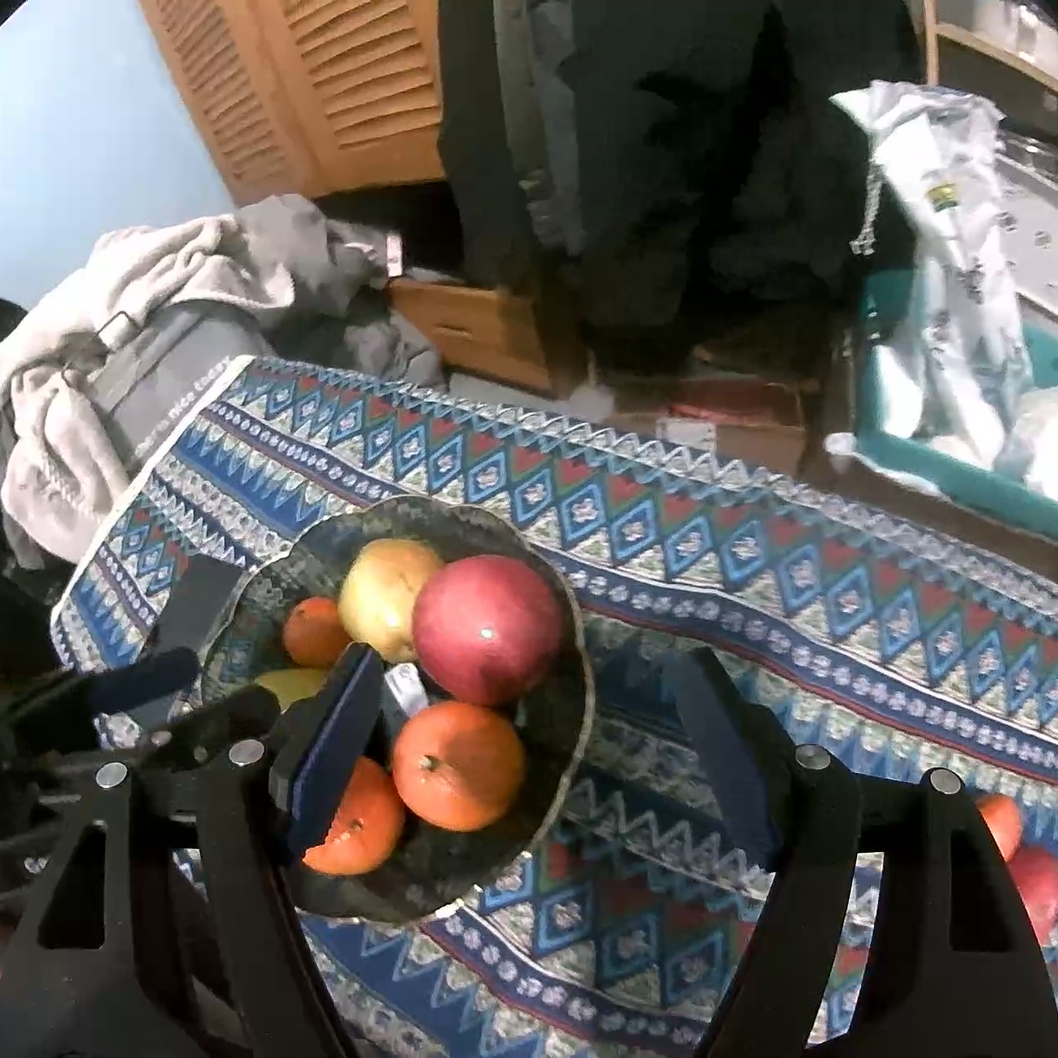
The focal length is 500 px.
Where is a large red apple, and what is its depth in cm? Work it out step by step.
Position in the image: (487, 618)
Endpoints: (427, 672), (547, 583)
Apparent span = sqrt((547 - 427)^2 + (672 - 583)^2) = 149 px
True span ≈ 6.9 cm
Depth = focal length * true span / apparent span = 500 * 6.9 / 149 = 23.2 cm
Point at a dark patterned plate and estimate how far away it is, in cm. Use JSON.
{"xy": [433, 868], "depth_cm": 20.8}
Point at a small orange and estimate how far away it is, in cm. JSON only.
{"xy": [365, 832], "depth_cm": 19.7}
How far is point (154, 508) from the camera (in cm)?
41.6
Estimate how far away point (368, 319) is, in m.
0.830
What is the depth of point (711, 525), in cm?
28.0
